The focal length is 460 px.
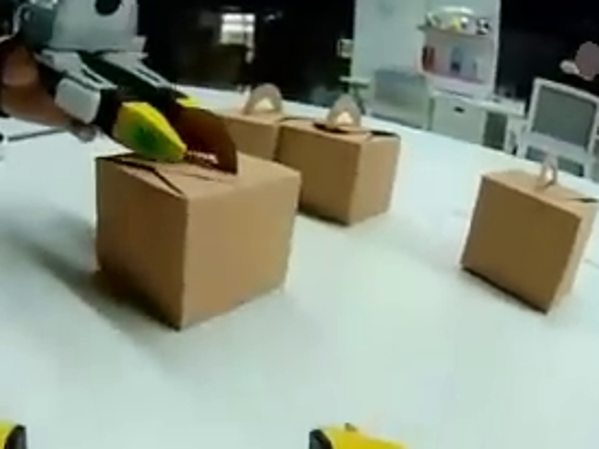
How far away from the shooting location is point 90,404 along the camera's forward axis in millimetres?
189

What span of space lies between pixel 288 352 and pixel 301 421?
55 millimetres

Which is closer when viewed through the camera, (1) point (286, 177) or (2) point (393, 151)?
(1) point (286, 177)

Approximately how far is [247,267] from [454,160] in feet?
2.246

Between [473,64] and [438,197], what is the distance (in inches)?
140.69

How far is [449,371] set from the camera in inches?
10.24

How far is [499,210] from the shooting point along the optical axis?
35.6cm

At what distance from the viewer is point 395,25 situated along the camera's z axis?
514.1cm

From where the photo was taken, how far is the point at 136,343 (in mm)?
240

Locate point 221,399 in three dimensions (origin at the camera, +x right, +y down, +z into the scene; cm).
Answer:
(-3.5, 8.6, 21.2)

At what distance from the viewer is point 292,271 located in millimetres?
352

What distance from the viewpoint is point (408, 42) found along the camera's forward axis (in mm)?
5106

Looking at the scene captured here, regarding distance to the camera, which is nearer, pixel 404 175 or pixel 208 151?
pixel 208 151

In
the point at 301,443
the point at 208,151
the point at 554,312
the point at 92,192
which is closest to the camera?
the point at 301,443

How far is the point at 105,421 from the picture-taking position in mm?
183

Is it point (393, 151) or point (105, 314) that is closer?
point (105, 314)

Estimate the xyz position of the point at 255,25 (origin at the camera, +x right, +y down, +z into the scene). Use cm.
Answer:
(-42.3, -239.6, 520.1)

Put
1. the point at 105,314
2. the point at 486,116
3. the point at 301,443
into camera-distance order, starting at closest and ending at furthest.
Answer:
the point at 301,443 → the point at 105,314 → the point at 486,116

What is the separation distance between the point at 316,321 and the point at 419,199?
0.334m

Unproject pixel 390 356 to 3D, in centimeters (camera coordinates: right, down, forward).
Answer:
(5.8, 7.8, 26.8)

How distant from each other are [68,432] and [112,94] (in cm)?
20.2

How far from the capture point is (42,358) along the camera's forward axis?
8.25 inches

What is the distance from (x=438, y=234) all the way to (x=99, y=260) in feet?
1.102
